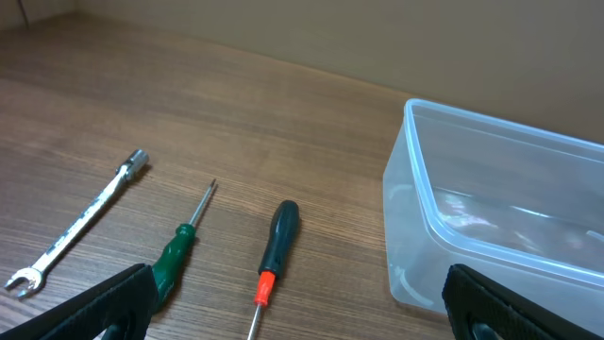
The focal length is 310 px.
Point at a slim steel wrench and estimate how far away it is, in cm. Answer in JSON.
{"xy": [32, 274], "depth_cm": 20.5}
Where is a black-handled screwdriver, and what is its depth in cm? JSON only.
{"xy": [286, 217], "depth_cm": 26.9}
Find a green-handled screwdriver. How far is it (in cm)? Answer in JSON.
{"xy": [168, 264], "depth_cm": 22.1}
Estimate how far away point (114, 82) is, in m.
0.41
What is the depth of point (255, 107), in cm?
43.4
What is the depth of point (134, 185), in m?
0.28
